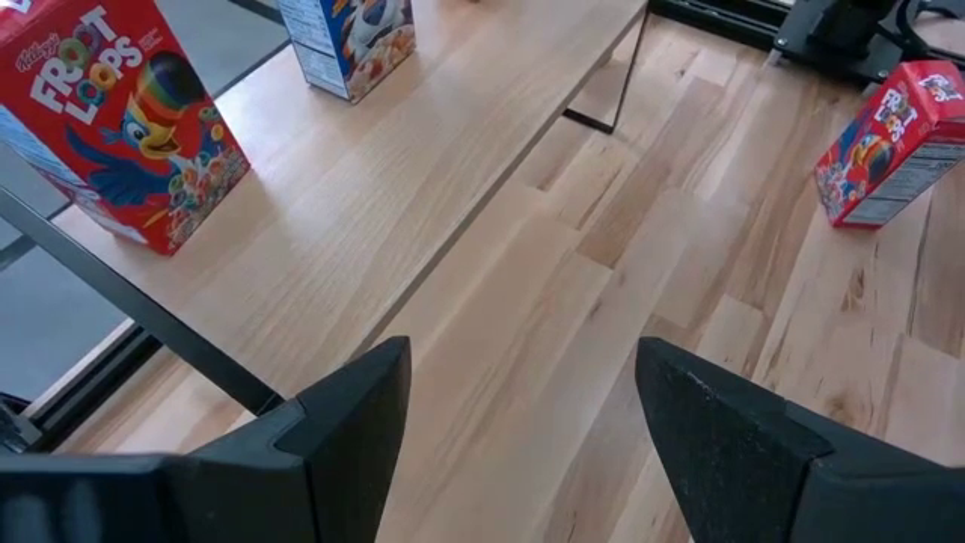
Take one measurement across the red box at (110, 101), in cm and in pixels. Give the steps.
Actual size ≈ 8.2 cm
Opposite edges: (45, 175), (171, 33)
Size in the image = √((171 - 45)² + (175 - 33)²) = 190 px
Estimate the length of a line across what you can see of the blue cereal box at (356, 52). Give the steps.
Actual size ≈ 7.6 cm
Opposite edges: (296, 52), (410, 52)
Size in the image = 410 - 296 = 114 px
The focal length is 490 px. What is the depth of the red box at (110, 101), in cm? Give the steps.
Depth = focal length · actual size / size in the image = 490 · 8.2 / 190 = 21.1 cm
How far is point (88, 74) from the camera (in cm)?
19.1
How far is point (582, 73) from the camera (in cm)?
33.5
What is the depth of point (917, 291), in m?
0.413
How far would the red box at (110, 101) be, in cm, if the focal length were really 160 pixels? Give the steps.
Depth = focal length · actual size / size in the image = 160 · 8.2 / 190 = 6.9 cm
